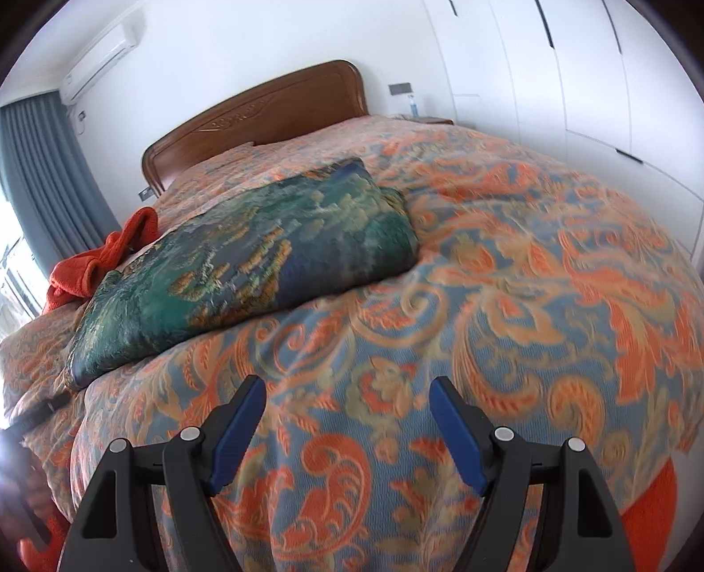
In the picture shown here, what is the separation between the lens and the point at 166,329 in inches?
8.46

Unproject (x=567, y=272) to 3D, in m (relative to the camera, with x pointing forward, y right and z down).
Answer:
(0.168, 0.173, -0.013)

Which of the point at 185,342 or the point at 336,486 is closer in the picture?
the point at 336,486

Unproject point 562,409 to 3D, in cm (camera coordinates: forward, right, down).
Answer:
(9.4, 10.5, 5.9)

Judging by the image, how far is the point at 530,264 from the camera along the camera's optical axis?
191 millimetres

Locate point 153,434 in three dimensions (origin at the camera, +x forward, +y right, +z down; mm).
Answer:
(151, -160, 117)

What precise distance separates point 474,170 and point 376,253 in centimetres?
24.9

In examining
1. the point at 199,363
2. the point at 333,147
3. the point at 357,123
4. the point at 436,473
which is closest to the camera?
the point at 436,473

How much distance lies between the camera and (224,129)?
5.283ft

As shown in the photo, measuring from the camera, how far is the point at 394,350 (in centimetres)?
16.4

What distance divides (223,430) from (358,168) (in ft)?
1.070

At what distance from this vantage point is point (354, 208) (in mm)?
242

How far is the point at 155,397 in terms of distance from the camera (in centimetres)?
17.4

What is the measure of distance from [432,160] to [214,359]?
447 mm

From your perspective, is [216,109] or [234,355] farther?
[216,109]

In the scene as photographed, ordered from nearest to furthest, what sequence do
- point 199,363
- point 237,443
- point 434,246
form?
point 237,443 → point 199,363 → point 434,246

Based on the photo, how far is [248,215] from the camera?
0.304 m

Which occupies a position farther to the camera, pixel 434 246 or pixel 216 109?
pixel 216 109

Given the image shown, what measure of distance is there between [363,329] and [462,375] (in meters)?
0.075

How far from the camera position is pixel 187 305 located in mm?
216

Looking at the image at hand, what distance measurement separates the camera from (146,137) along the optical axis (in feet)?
4.994

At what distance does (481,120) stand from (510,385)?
2.152 meters

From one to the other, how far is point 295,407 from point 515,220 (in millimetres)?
271
